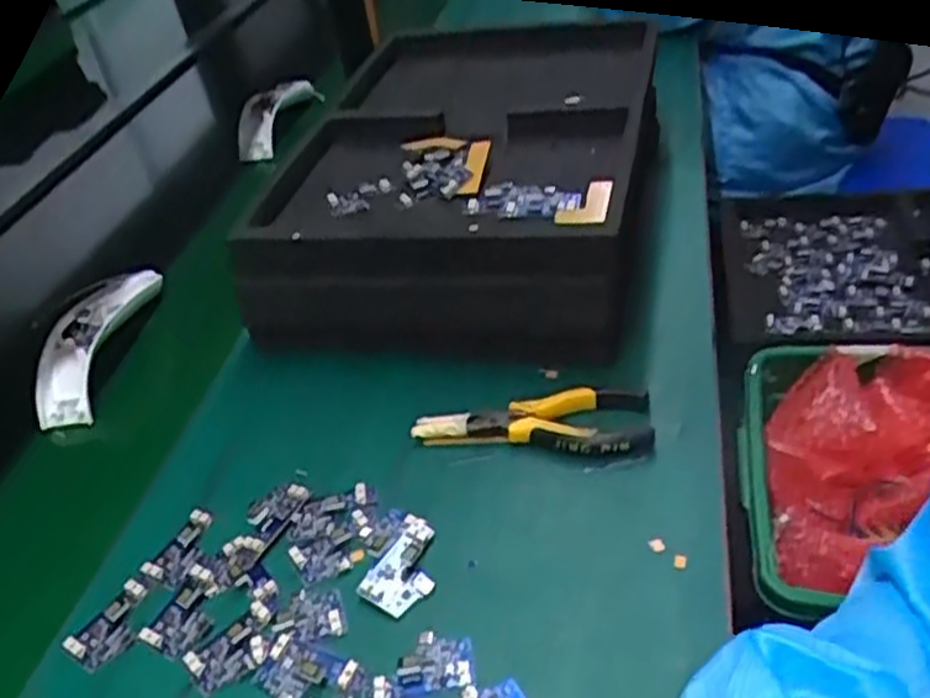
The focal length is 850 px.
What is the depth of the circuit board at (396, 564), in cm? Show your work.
Edge pixels: (434, 530), (379, 610)
Actual size across the line of sight ≈ 5.8 cm
Apparent size = sqrt((434 - 379)^2 + (610 - 530)^2) = 97 px
Depth = focal length * actual size / apparent size = 850 * 5.8 / 97 = 50.8 cm
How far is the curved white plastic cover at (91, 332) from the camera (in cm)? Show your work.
Edge pixels: (124, 274), (43, 431)
Actual size across the line of sight ≈ 15.4 cm
Apparent size = sqrt((124 - 43)^2 + (431 - 274)^2) = 177 px
Depth = focal length * actual size / apparent size = 850 * 15.4 / 177 = 74.0 cm
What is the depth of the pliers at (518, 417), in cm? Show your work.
Edge pixels: (410, 429), (653, 429)
Actual size across the line of sight ≈ 16.9 cm
Apparent size = 653 - 410 = 243 px
Depth = focal length * actual size / apparent size = 850 * 16.9 / 243 = 59.1 cm
